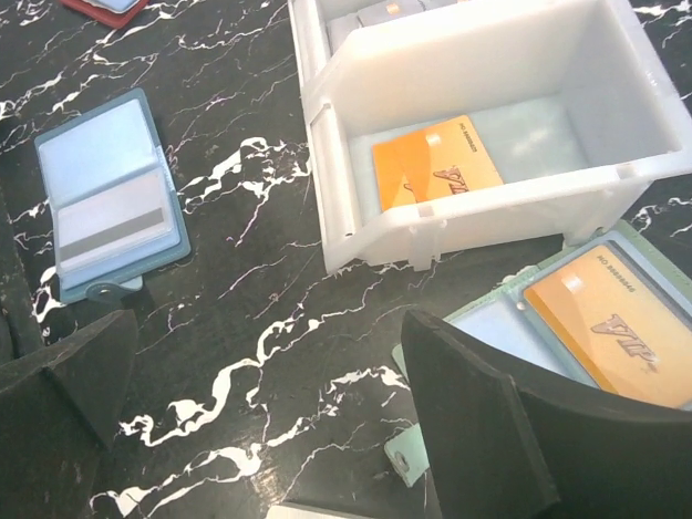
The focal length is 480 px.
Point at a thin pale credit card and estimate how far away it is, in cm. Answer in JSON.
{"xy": [650, 360], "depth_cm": 24.5}
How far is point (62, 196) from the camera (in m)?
0.38
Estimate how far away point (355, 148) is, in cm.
34.1
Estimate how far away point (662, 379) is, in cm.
24.1
